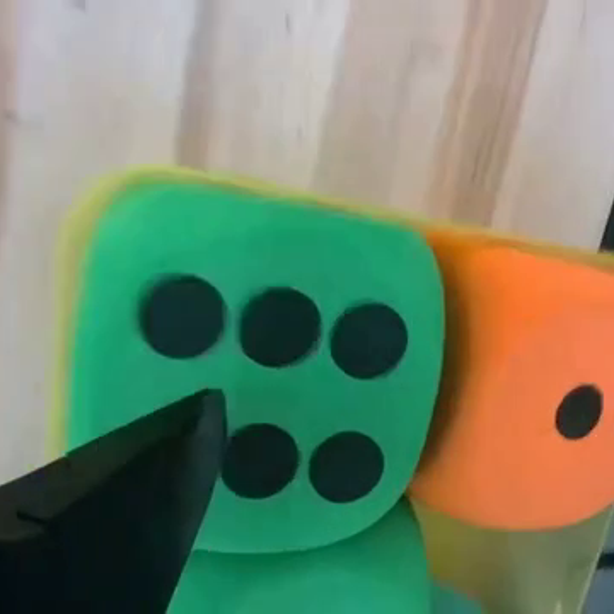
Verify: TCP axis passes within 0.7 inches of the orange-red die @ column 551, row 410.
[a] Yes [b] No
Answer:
b
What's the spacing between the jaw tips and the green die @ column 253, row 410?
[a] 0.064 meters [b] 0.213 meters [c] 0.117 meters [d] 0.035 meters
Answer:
d
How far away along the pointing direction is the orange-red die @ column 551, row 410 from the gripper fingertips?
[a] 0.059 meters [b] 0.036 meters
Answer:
b
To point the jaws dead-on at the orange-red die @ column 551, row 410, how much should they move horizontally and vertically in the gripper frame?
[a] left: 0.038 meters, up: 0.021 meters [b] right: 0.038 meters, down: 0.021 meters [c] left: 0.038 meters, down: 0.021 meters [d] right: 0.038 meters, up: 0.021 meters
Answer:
b
